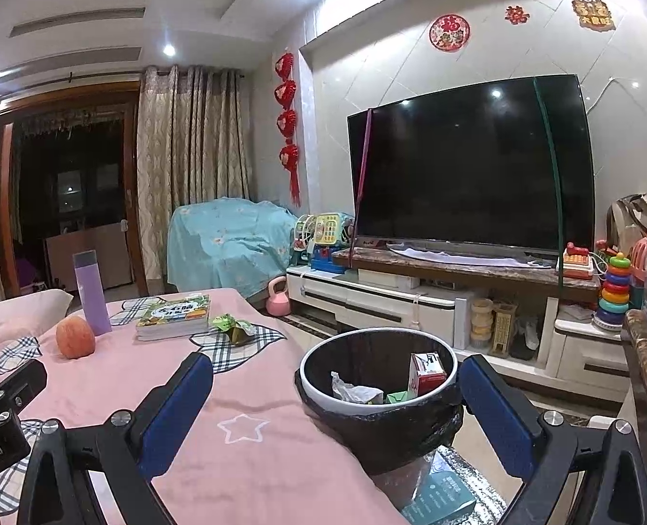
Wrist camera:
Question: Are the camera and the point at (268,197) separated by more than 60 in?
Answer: Yes

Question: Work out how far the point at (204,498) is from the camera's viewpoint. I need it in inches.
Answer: Approx. 7.1 in

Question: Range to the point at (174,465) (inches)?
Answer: Approx. 8.5 in

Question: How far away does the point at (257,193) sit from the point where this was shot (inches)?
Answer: Approx. 112.2 in

